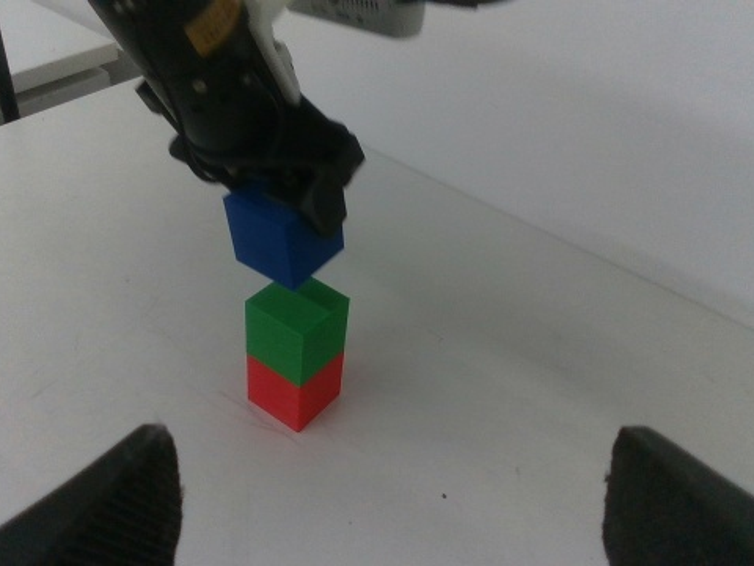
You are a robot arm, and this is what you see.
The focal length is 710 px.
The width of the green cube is 0.07 meters.
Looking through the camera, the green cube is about 0.46 meters away.
